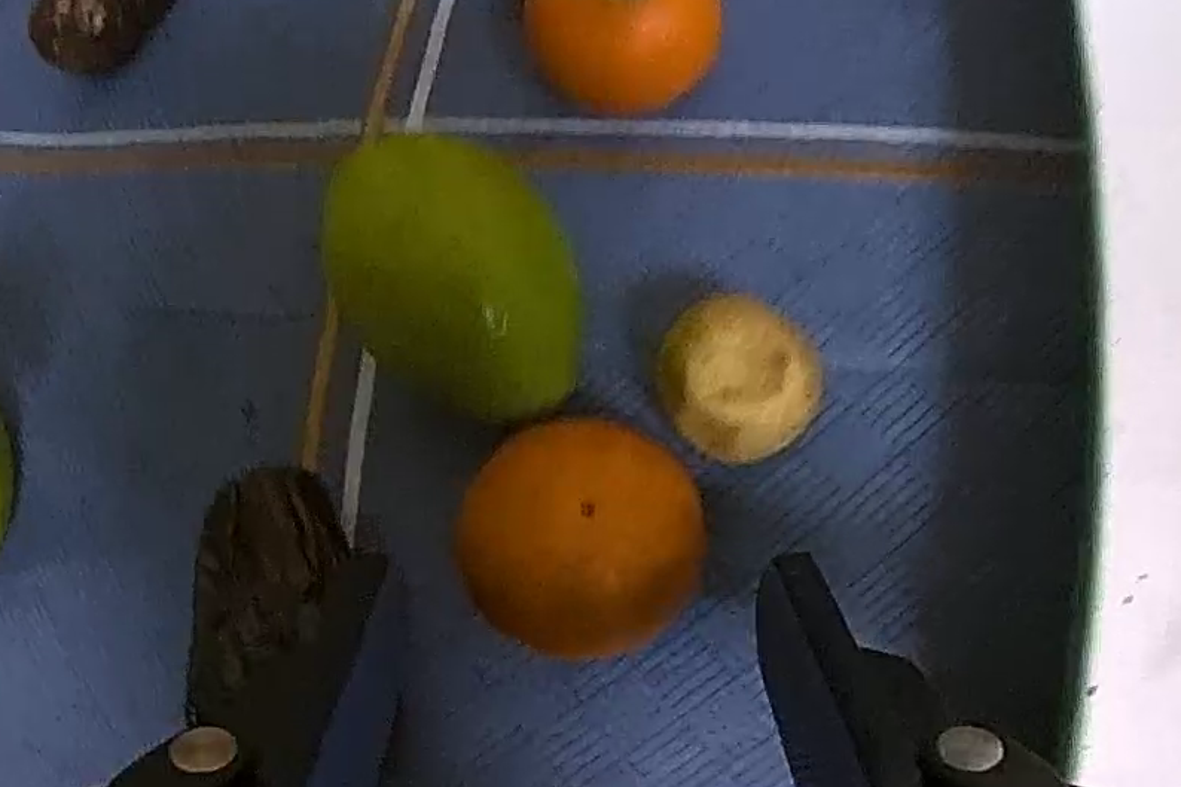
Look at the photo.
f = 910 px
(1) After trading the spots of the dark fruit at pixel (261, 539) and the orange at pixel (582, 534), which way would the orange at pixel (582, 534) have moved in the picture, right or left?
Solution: left
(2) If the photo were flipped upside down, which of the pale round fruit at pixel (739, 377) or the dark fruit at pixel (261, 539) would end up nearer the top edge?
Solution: the dark fruit
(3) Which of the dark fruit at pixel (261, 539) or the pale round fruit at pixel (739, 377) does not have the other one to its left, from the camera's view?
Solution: the dark fruit
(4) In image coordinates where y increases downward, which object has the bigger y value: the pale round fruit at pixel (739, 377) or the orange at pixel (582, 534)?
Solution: the orange
